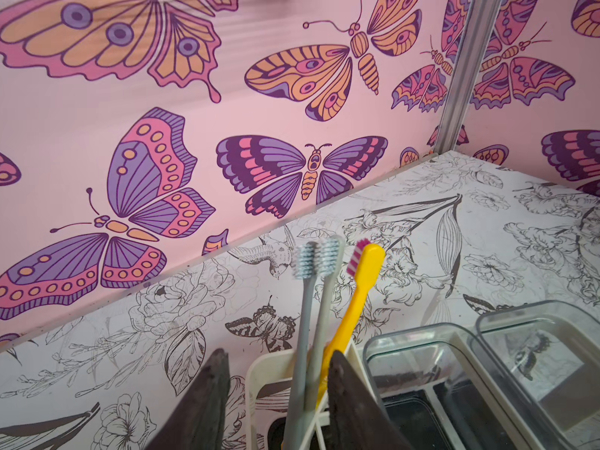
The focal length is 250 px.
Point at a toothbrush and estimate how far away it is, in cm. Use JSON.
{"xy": [369, 254], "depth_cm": 13.2}
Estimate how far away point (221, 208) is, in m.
0.415
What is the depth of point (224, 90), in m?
0.343
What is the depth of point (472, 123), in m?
0.592
